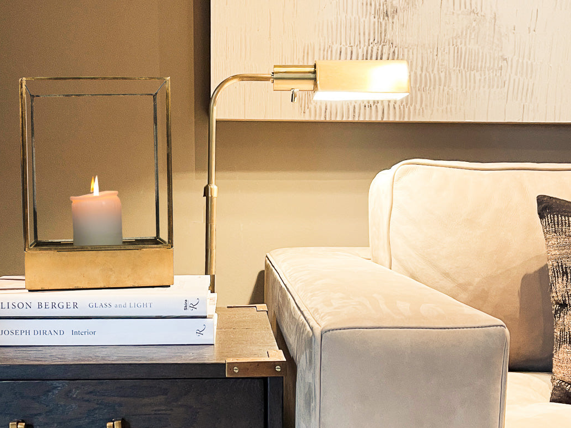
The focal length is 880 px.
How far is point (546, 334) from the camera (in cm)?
130.0
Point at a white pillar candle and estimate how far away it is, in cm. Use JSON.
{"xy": [97, 217], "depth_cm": 107.3}
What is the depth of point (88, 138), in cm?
151.2
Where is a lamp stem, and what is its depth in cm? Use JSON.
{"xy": [212, 178], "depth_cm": 132.0}
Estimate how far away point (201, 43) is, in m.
1.521
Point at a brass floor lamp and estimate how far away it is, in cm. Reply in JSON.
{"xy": [324, 90], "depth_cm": 122.0}
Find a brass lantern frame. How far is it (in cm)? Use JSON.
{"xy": [94, 258], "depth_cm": 106.9}
